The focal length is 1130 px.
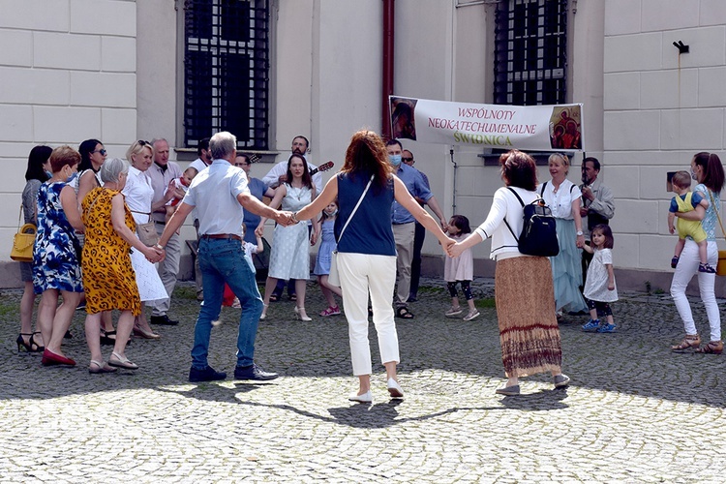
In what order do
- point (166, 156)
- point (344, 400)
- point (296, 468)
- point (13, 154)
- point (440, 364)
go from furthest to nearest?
point (13, 154) → point (166, 156) → point (440, 364) → point (344, 400) → point (296, 468)

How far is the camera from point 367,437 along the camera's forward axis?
608cm

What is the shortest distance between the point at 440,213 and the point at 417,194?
32 centimetres

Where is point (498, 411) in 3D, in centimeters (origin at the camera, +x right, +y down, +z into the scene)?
(82, 104, 687)

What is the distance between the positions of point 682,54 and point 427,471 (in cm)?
933

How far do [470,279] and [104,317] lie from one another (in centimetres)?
386

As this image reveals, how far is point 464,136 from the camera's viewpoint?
13.1 m

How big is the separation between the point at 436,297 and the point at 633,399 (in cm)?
642

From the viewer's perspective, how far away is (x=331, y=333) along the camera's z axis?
34.0 ft

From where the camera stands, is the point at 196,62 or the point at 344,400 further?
the point at 196,62

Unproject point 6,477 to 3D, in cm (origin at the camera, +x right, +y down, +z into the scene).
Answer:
(-163, 107, 514)

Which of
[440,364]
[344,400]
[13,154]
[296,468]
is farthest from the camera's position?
[13,154]

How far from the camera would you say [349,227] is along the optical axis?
7.14 m

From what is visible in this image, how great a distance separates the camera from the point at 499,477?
523cm

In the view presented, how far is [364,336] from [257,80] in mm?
9342

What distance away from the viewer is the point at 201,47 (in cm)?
1548

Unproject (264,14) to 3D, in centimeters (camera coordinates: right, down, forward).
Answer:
(-139, -322, 1591)

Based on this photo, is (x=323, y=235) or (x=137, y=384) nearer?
(x=137, y=384)

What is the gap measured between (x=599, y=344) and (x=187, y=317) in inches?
165

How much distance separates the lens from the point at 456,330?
35.2ft

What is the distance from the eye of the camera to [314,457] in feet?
18.4

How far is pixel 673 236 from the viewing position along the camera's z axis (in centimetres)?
1348

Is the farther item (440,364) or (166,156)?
(166,156)
